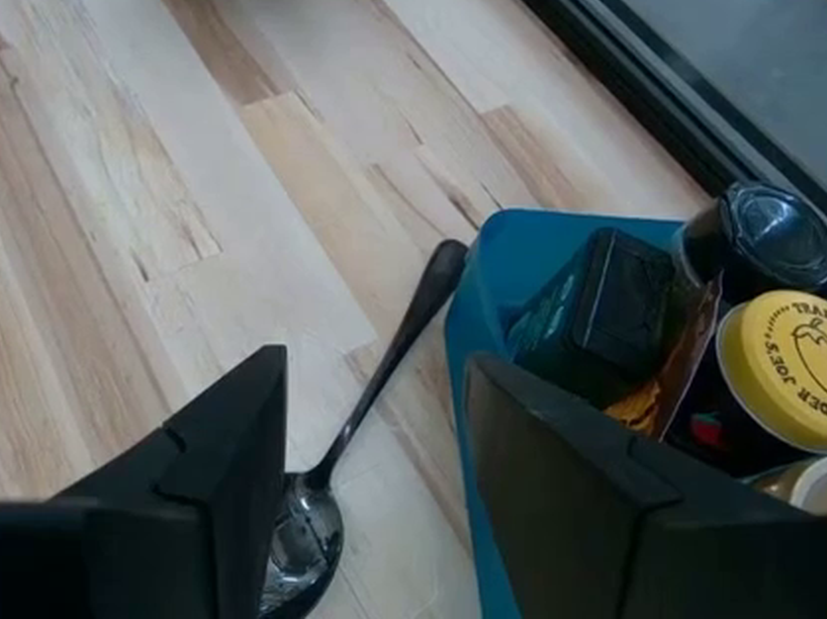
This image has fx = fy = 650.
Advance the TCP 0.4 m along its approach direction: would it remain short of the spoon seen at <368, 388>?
no
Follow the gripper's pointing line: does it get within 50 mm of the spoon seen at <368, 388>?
no
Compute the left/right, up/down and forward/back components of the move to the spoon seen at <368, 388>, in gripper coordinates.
0.011 m right, then 0.091 m down, then 0.147 m forward
